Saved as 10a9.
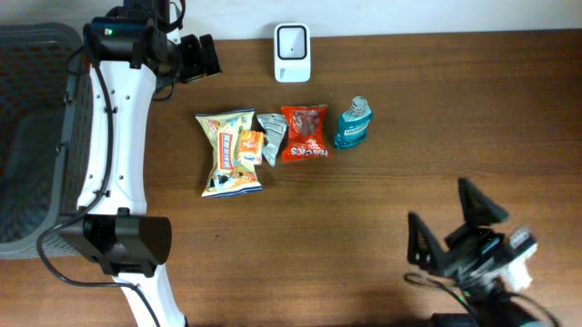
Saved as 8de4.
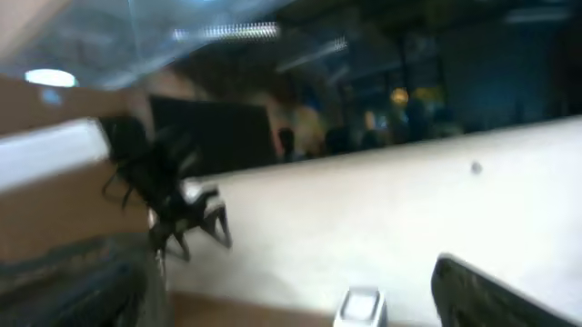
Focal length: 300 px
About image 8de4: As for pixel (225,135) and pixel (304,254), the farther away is pixel (225,135).
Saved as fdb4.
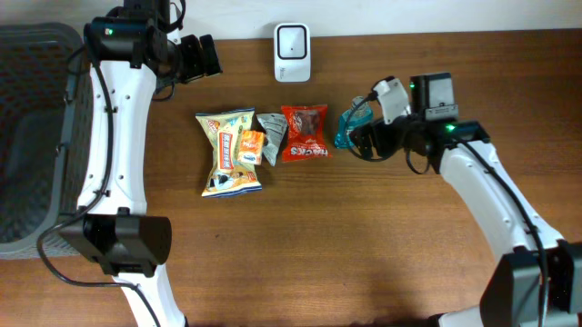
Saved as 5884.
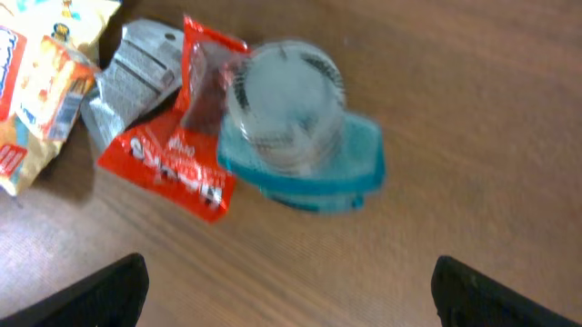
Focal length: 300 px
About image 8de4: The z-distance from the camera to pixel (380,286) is 26.5 inches.
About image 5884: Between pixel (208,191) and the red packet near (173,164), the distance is 1.3 inches.
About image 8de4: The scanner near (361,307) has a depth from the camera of 24.8 inches.
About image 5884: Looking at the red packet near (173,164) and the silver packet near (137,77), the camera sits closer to the red packet.
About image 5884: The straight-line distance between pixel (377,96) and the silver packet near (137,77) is 8.3 inches.
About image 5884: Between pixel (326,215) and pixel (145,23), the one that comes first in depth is pixel (326,215).
